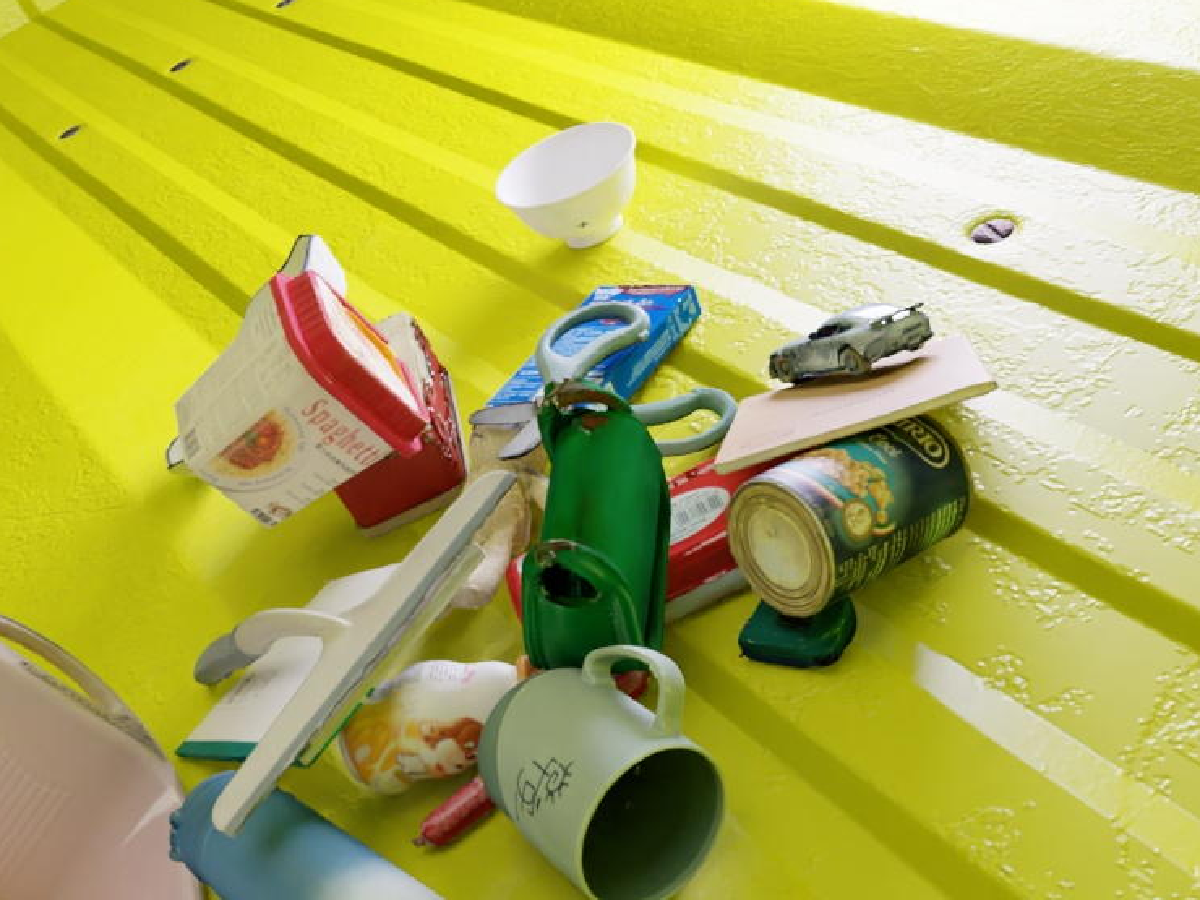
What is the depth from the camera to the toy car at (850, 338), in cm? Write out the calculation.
Edges: (771, 376), (923, 311)
Actual size across the view ~ 10.1 cm
Apparent size = sqrt((923 - 771)**2 + (376 - 311)**2) = 165 px
Focal length ~ 1490 px
Distance = focal length * actual size / apparent size = 1490 * 10.1 / 165 = 91.2 cm
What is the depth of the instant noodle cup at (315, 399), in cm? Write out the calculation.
Edges: (370, 325), (238, 507)
Actual size across the view ~ 14.0 cm
Apparent size = sqrt((370 - 238)**2 + (507 - 325)**2) = 225 px
Distance = focal length * actual size / apparent size = 1490 * 14.0 / 225 = 92.7 cm
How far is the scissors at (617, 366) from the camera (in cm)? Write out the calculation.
Edges: (471, 425), (730, 419)
Actual size across the view ~ 16.5 cm
Apparent size = sqrt((730 - 471)**2 + (425 - 419)**2) = 259 px
Distance = focal length * actual size / apparent size = 1490 * 16.5 / 259 = 94.9 cm
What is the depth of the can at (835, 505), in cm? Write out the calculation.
Edges: (738, 569), (958, 444)
Actual size across the view ~ 13.0 cm
Apparent size = sqrt((958 - 738)**2 + (569 - 444)**2) = 253 px
Distance = focal length * actual size / apparent size = 1490 * 13.0 / 253 = 76.6 cm
